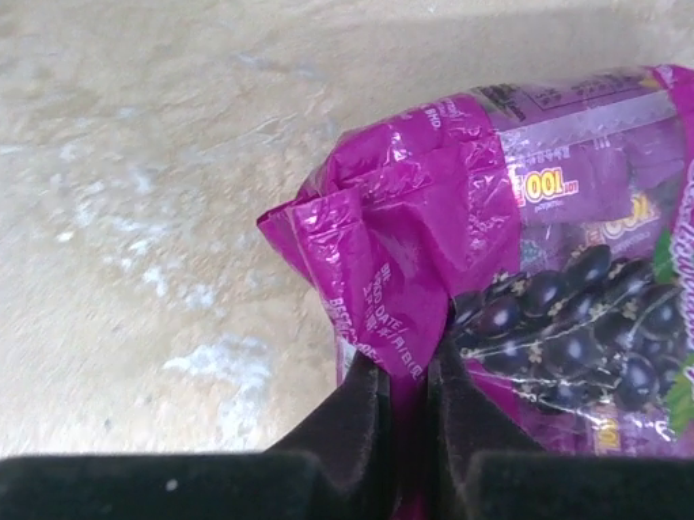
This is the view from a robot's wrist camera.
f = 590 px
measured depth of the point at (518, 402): 0.14m
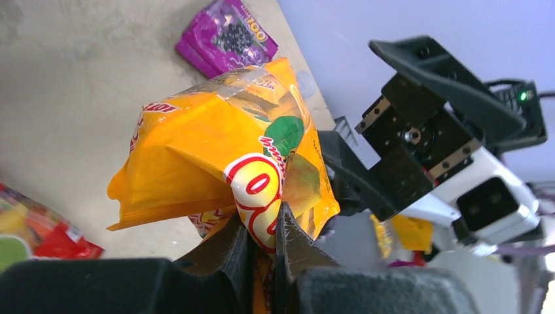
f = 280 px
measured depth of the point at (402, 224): 0.93m
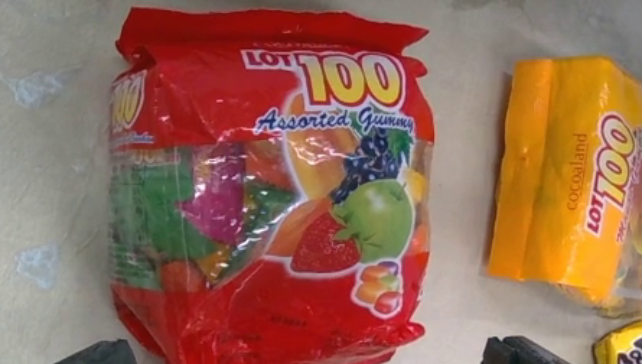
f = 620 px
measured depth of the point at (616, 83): 0.34m
